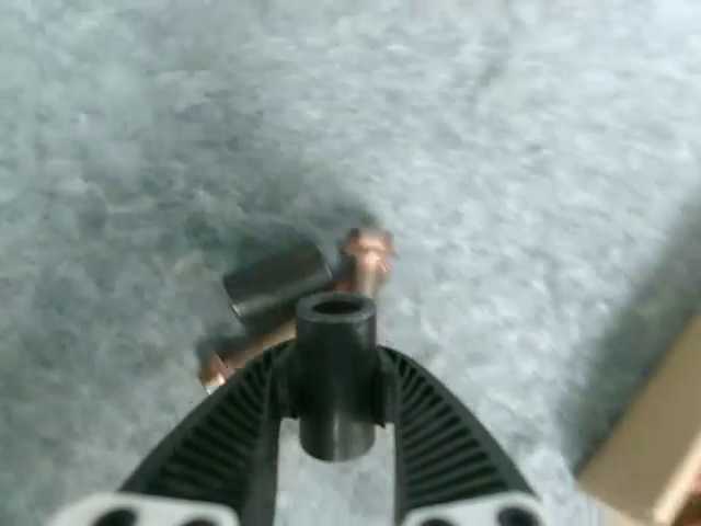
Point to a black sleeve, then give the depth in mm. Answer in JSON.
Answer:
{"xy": [336, 330], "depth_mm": 98}

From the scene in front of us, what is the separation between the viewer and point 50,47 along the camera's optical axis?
0.180m

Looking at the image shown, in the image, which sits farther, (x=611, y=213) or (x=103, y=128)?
(x=611, y=213)

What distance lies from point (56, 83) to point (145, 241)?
0.219ft

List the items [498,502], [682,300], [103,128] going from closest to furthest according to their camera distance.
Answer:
1. [498,502]
2. [103,128]
3. [682,300]

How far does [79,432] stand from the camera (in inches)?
6.28

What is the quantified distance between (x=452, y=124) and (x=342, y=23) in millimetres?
60

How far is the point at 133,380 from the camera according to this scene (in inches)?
6.48

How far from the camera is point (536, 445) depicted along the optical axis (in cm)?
18.0

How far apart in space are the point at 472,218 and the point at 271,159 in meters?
0.080

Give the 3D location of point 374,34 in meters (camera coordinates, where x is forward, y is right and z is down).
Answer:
(0.199, 0.004, -0.092)

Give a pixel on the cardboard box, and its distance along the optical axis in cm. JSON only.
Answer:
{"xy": [657, 461], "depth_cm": 15.2}

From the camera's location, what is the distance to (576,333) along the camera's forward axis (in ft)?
0.622

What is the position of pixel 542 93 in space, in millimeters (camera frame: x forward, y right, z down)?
(206, 74, -70)

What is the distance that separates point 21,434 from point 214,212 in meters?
0.094

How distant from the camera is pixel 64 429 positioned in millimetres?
159

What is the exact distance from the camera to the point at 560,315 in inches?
7.47

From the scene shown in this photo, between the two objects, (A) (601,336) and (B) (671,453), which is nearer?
(B) (671,453)

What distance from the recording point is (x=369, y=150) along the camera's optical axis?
19.1 cm
